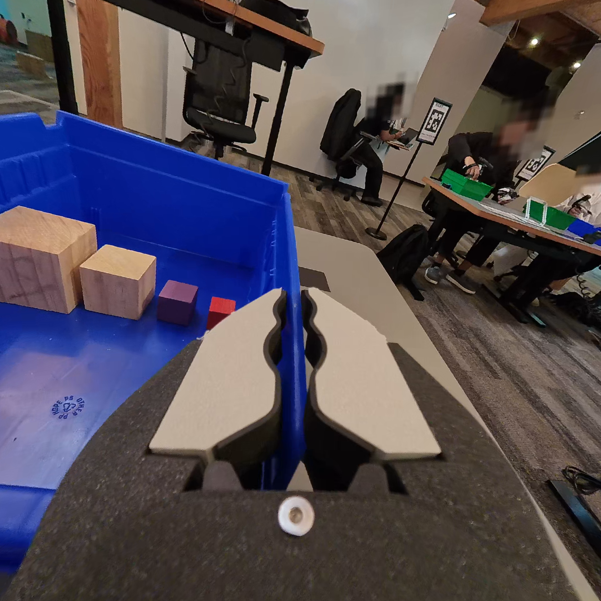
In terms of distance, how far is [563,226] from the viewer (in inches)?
88.22

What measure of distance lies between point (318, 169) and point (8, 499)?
185.33 inches

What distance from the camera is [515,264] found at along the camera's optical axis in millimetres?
2753

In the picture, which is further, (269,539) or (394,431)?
(394,431)

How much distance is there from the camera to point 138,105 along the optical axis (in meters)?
3.235

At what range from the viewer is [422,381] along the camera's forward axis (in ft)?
0.262

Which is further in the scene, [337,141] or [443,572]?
[337,141]

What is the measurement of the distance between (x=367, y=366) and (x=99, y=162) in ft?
1.041

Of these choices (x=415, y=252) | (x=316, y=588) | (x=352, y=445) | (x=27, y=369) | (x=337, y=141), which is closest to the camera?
(x=316, y=588)

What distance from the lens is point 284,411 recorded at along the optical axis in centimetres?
10.5

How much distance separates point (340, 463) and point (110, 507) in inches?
1.90

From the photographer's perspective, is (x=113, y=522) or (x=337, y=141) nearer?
(x=113, y=522)

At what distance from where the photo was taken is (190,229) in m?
0.315

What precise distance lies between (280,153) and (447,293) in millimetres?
3019

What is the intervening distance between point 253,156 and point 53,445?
465.2cm

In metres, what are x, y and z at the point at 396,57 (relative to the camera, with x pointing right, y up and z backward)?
(1.149, 2.923, -3.714)

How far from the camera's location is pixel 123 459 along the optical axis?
5.8cm

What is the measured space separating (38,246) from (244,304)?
6.10 inches

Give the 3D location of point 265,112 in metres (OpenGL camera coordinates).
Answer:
(-0.439, 2.335, -3.763)

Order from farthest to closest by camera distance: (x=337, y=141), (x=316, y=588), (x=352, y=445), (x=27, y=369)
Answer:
(x=337, y=141), (x=27, y=369), (x=352, y=445), (x=316, y=588)

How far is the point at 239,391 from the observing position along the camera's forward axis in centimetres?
7.5

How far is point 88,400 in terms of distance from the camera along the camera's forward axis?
0.168 meters

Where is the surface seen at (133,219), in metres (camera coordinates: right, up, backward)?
(-0.175, 0.084, -0.304)
